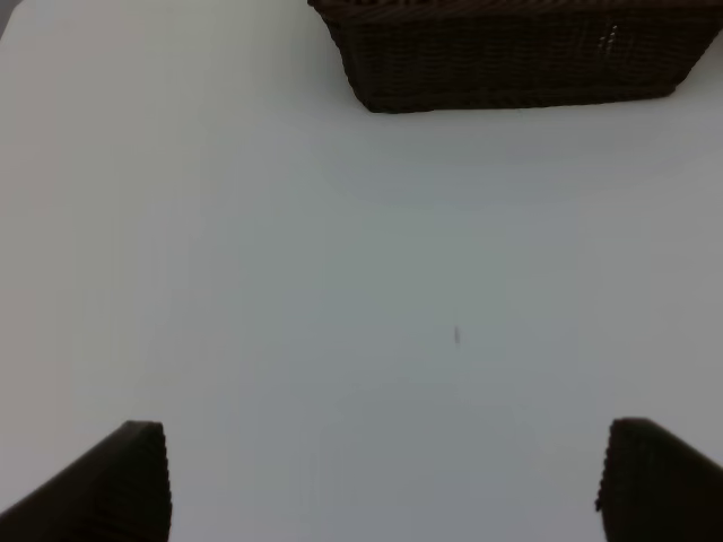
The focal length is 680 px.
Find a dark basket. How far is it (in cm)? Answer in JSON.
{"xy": [508, 57], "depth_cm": 44.5}
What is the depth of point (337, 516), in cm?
32.9
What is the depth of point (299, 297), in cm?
40.4
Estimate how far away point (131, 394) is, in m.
0.368
